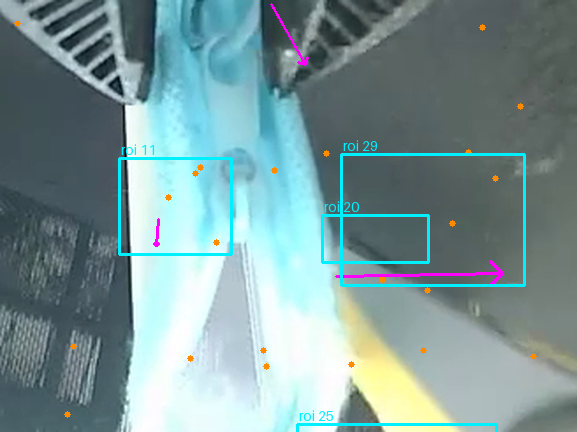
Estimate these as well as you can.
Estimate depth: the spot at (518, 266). Around 19.6 in
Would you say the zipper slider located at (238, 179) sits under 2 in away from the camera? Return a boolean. False
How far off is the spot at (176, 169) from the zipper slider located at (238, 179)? Around 0.4 in
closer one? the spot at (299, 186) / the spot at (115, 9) The spot at (115, 9)
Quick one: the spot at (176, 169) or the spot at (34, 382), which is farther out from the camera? The spot at (34, 382)
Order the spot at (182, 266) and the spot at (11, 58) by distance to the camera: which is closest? The spot at (182, 266)
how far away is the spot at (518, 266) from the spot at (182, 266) Around 16.0 in
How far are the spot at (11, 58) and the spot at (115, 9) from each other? Around 10.5 in
